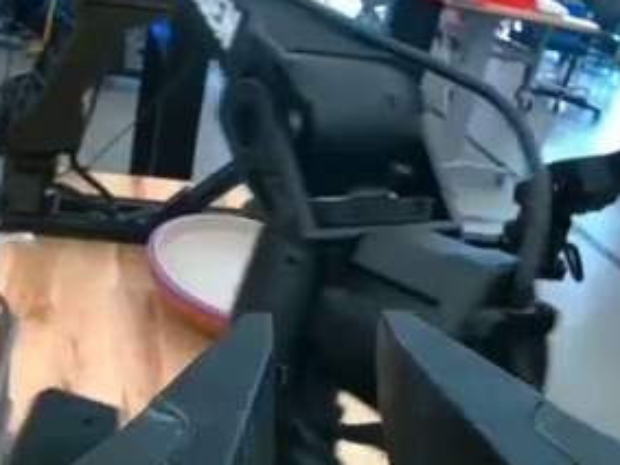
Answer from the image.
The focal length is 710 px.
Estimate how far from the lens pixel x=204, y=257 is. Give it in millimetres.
The camera is 713 millimetres from pixel x=204, y=257.

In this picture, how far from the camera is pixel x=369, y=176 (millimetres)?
It's about 275 millimetres away.

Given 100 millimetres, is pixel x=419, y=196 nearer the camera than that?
nope

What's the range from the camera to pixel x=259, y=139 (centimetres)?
It's about 25.8 centimetres away.

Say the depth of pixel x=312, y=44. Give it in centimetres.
Somewhere near 27.7 centimetres.

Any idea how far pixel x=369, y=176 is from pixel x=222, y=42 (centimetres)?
Roughly 8.6 centimetres.

